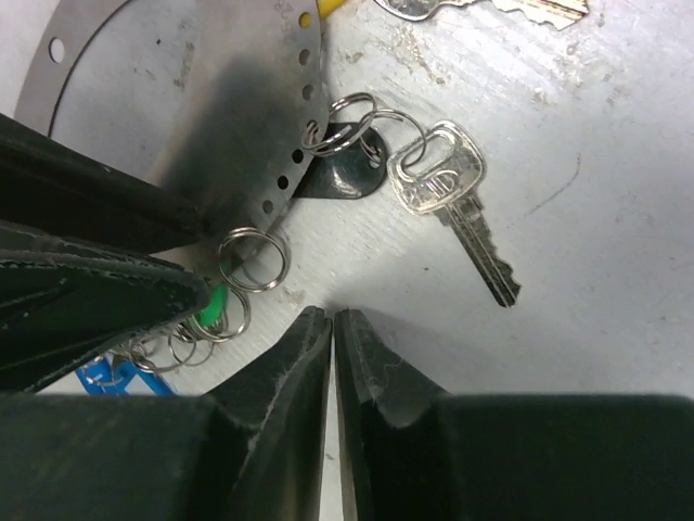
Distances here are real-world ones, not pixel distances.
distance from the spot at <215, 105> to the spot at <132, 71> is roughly 3.8 cm
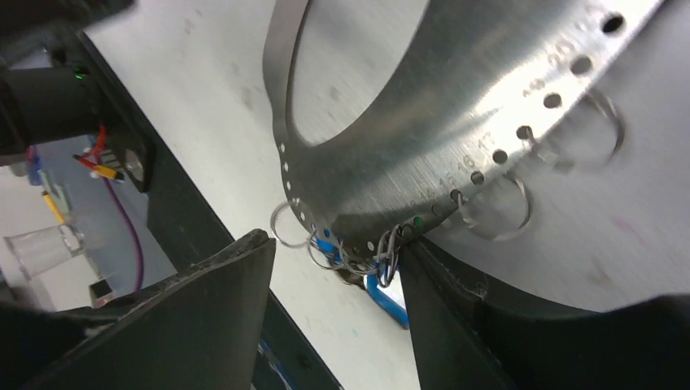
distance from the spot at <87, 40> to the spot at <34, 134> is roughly 9.6 cm
